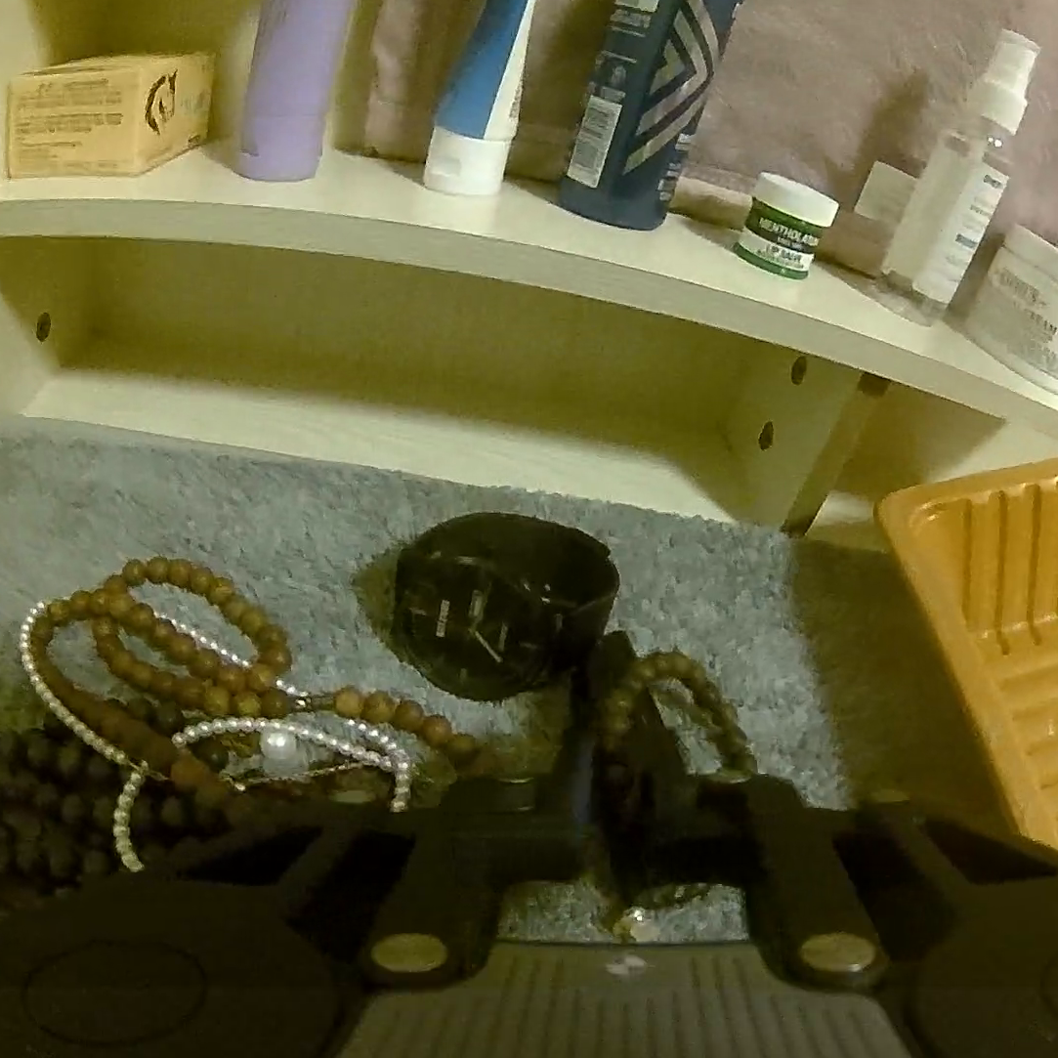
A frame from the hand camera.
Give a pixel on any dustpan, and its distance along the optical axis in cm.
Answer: not visible
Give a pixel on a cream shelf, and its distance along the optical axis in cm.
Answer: (468, 232), 19.2 cm
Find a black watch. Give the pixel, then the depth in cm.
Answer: (502, 613), 18.5 cm
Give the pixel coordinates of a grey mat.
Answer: (106, 506)
